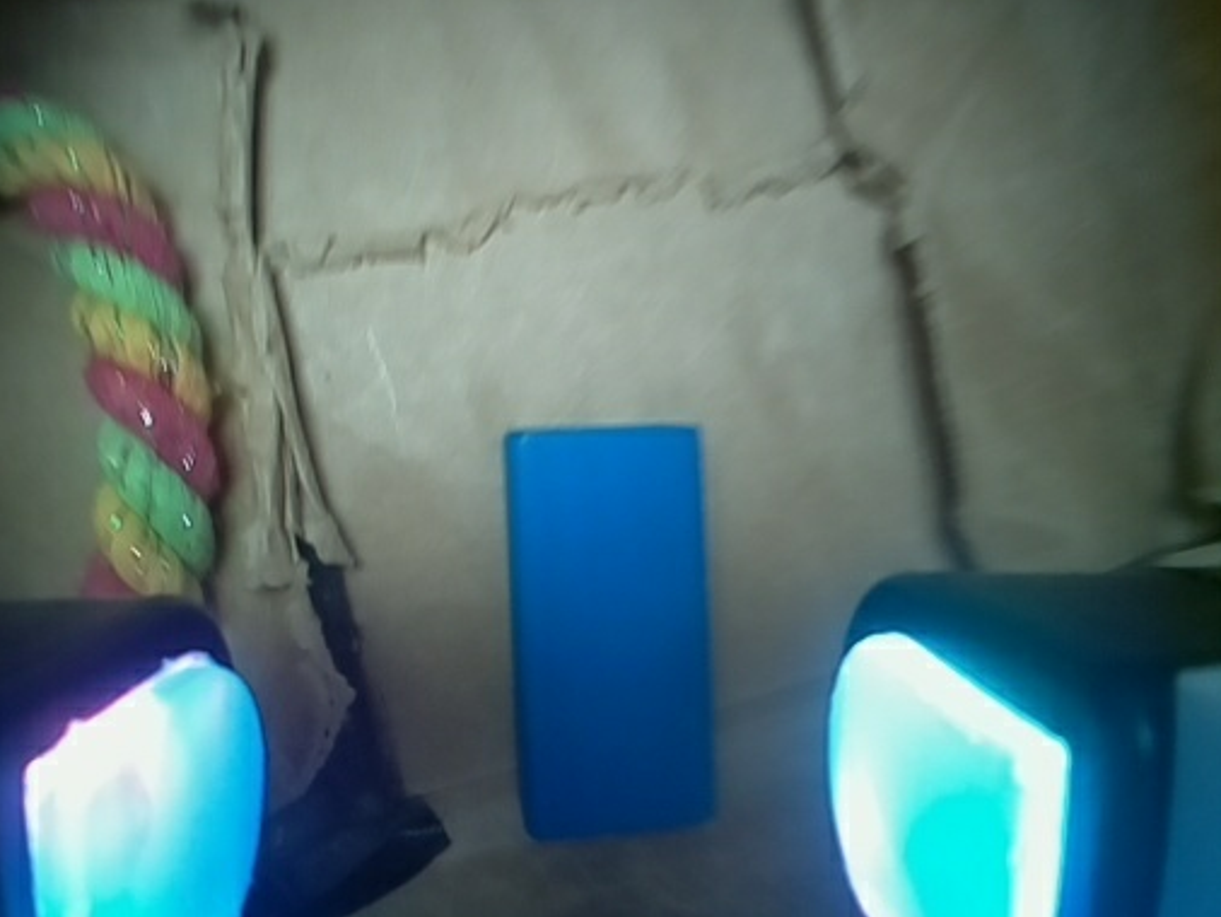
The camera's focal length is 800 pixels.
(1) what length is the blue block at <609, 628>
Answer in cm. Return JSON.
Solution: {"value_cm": 6}
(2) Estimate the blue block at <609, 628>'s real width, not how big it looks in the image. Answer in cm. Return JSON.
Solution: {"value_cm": 3}
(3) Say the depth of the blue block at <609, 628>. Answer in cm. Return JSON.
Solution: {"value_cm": 12}
